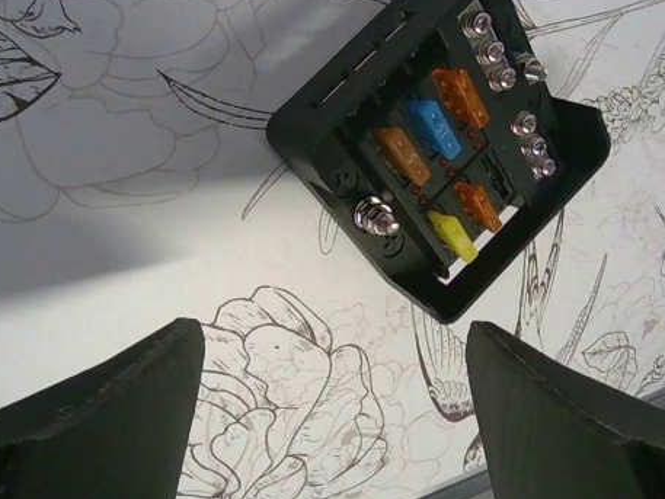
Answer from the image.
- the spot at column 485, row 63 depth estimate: 0.169 m
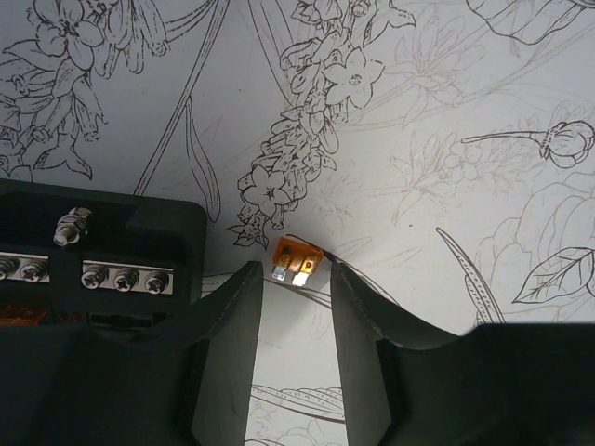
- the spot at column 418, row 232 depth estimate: 0.153 m
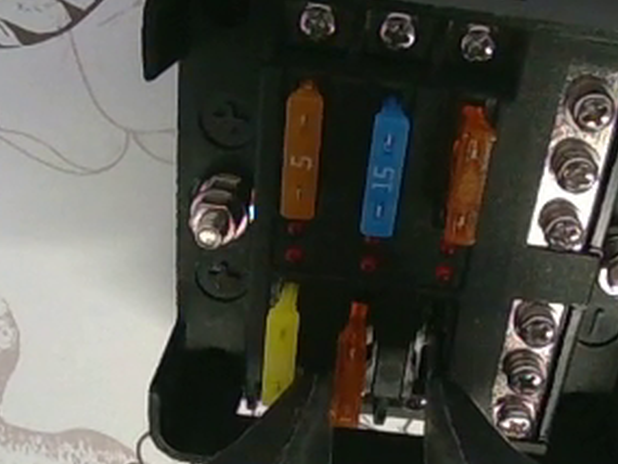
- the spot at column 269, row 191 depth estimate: 0.137 m
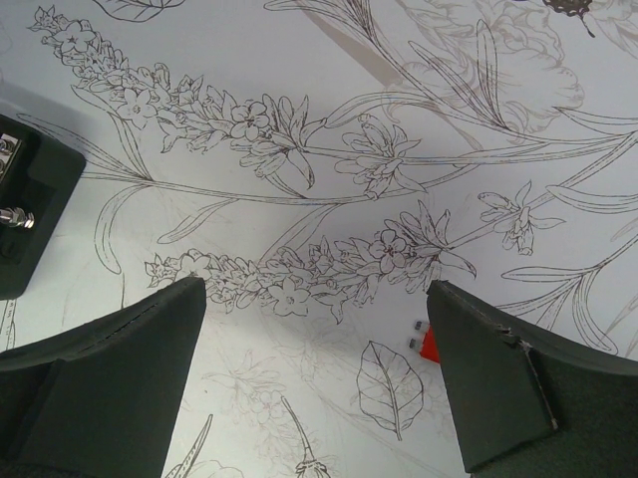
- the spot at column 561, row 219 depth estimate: 0.204 m
